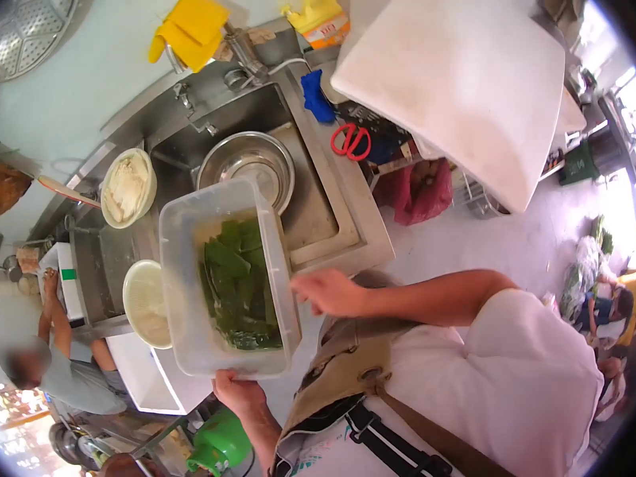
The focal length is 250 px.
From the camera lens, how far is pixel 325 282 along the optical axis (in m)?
0.37

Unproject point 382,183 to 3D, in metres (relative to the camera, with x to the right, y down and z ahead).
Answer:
(0.342, -0.283, 1.229)

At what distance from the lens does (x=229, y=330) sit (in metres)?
0.52

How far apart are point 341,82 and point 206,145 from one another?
675 millimetres

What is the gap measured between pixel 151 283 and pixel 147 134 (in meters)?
0.51

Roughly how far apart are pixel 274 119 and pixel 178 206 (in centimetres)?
66.6

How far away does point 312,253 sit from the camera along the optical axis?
0.60 m

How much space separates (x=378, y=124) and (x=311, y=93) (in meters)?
0.19

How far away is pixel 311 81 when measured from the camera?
539 mm

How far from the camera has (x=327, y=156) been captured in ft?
1.91

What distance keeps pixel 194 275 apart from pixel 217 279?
58mm

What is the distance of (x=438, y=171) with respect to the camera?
1.06 metres

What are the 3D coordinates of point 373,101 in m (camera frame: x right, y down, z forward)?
(0.091, -0.214, 0.336)

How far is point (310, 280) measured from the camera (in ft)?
1.24

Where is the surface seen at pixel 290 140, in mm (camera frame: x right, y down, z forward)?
(-98, -368, 863)

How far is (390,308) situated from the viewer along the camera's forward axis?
339mm

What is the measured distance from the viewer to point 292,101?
0.61m

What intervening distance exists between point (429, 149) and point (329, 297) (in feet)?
0.92
